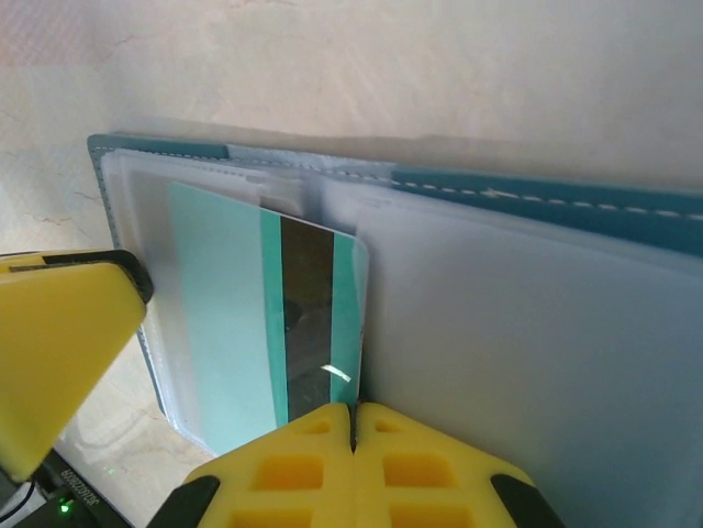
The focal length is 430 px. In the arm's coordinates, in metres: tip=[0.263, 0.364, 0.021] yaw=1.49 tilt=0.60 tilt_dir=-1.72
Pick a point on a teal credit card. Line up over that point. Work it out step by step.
Teal credit card: pixel (275, 283)
Spot straight below the gripper: (377, 401)
Error right in the picture ≈ -0.019 m
Error up in the picture ≈ 0.030 m
Picture right, in the arm's axes = (cos(yaw), sin(yaw)) = (cos(1.49), sin(1.49)) = (0.081, 0.997)
Picture up, in the arm's axes = (-sin(yaw), cos(yaw)) = (-0.997, 0.081)
Move = error right * picture right + error up * picture up = -0.019 * (0.081, 0.997) + 0.030 * (-0.997, 0.081) = (-0.031, -0.017) m
Goal = tip + move = (0.263, 0.364) + (-0.031, -0.017) = (0.232, 0.347) m
Distance to move = sqrt((-0.031)^2 + (-0.017)^2) = 0.035 m
Already lined up (within 0.02 m)? 0.035 >= 0.02, so no
